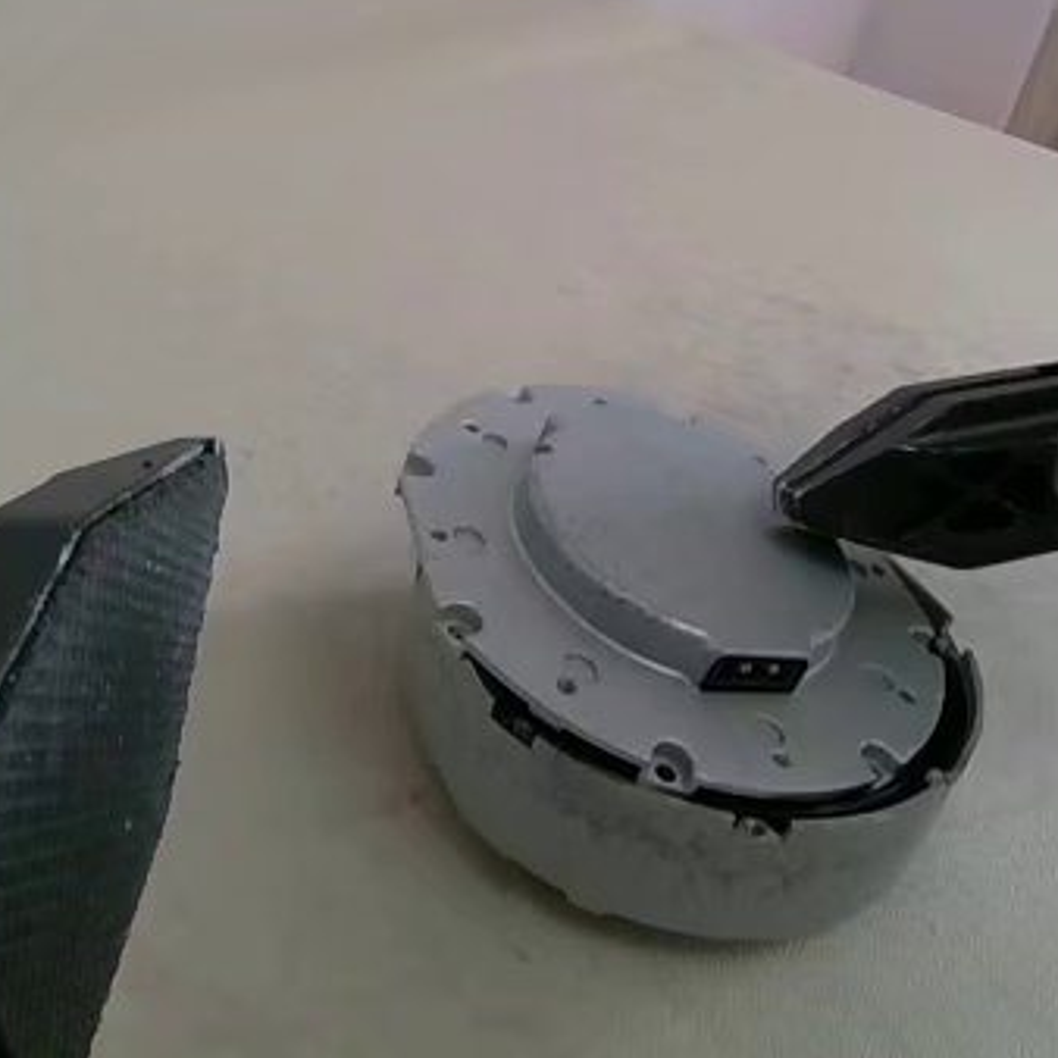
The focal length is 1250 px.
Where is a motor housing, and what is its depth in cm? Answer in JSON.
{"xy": [599, 812], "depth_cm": 15.1}
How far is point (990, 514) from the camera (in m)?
0.192
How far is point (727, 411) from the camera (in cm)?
30.5
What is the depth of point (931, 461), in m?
0.192
